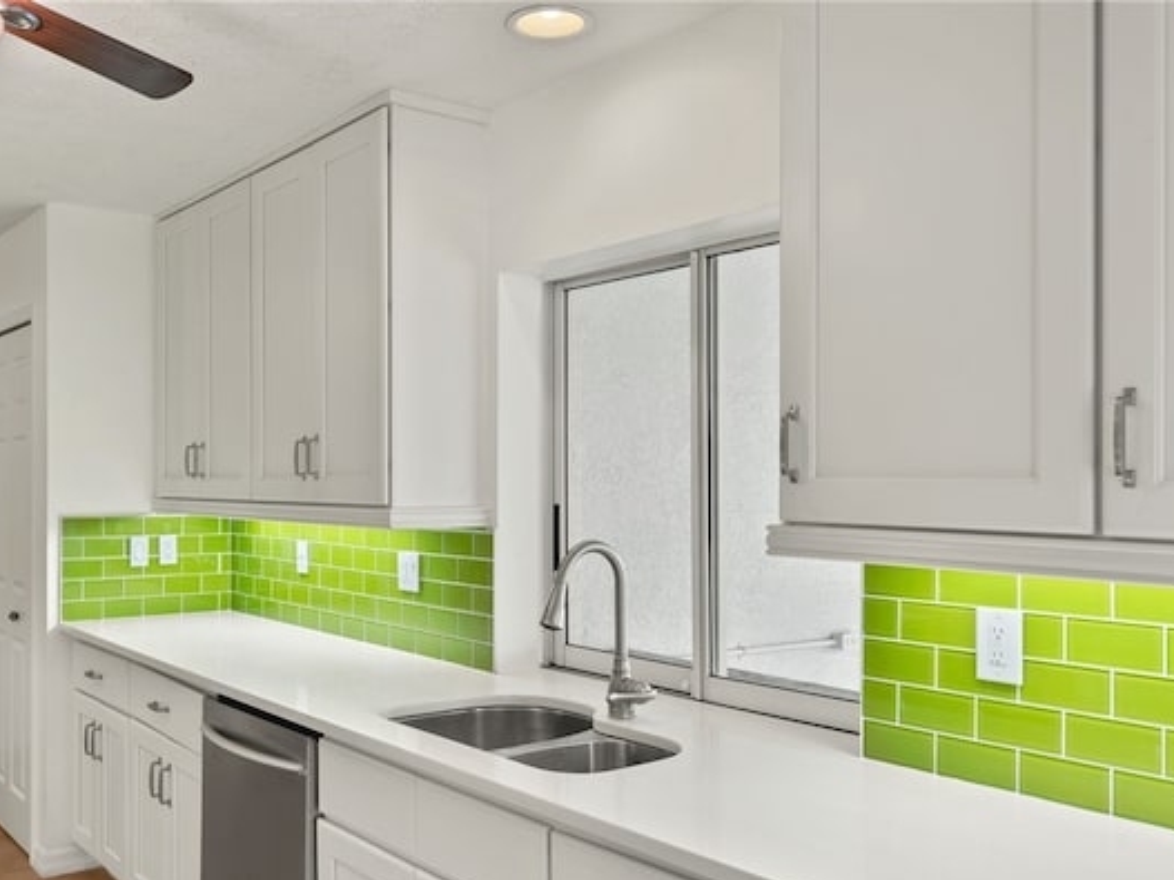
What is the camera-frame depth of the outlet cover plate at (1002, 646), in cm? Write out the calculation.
Edge pixels: (999, 607), (998, 684)
Actual size across the line of sight: about 13.2 cm
Size in the image = sqrt((999 - 998)^2 + (684 - 607)^2) = 77 px
Focal length: about 1090 px
Depth = focal length * actual size / size in the image = 1090 * 13.2 / 77 = 186.9 cm
